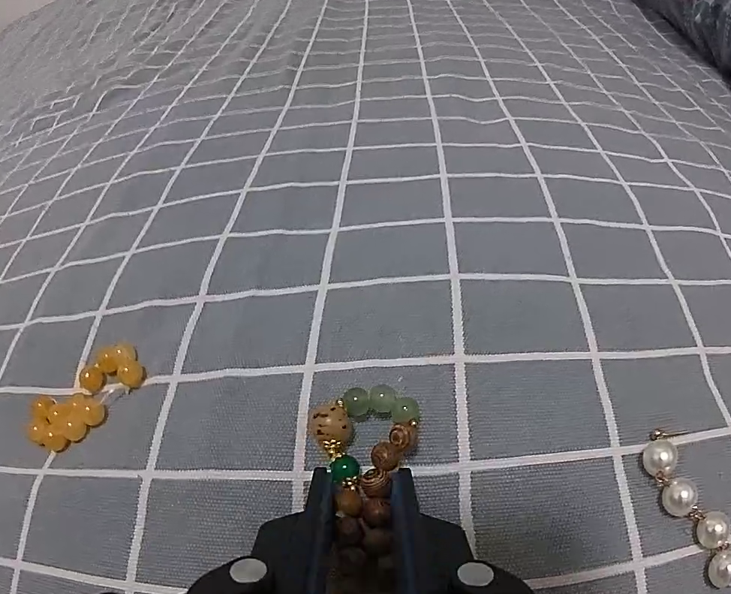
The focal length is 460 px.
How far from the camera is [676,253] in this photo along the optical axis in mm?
182

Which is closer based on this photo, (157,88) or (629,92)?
(629,92)

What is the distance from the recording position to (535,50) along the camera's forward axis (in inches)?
14.56

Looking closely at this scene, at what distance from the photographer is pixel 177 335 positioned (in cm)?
16.6

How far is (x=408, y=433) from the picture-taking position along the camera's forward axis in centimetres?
12.7

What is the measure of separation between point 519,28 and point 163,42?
1.326 ft

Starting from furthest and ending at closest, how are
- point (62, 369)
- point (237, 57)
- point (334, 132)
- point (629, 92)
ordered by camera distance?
point (237, 57), point (629, 92), point (334, 132), point (62, 369)

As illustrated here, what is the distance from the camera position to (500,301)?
0.548 feet

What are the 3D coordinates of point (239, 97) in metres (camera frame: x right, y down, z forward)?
(-0.095, -0.155, 0.323)

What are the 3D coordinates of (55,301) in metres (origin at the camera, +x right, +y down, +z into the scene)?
(-0.150, -0.004, 0.189)

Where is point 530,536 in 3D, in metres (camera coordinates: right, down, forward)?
(0.047, 0.065, 0.110)

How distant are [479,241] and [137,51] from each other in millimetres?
513

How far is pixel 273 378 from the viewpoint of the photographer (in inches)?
5.90

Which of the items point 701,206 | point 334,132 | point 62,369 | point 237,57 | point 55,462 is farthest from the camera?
point 237,57

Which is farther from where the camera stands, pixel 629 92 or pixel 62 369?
pixel 629 92

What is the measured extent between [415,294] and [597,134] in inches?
7.53

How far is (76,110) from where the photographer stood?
37.2 cm

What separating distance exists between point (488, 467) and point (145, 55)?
0.55m

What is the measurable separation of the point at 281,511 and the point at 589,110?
12.51 inches

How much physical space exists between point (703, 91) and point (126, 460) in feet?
1.81

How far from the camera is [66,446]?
0.14m

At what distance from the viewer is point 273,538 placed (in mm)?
79

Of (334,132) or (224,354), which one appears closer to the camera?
(224,354)
